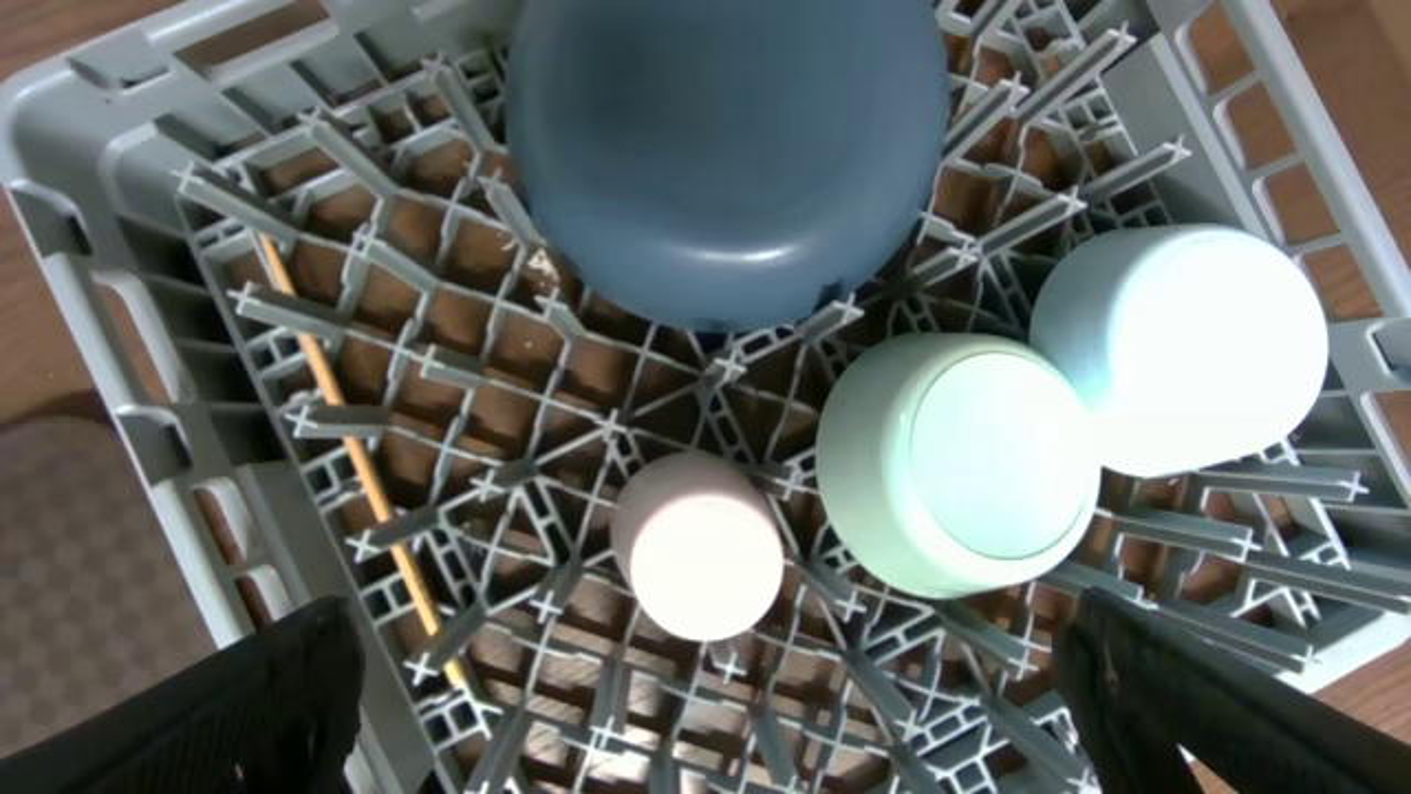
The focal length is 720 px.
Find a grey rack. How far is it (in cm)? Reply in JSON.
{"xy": [192, 142], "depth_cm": 33.5}
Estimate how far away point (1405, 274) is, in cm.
29.2
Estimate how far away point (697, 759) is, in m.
0.364
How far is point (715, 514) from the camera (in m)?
0.266
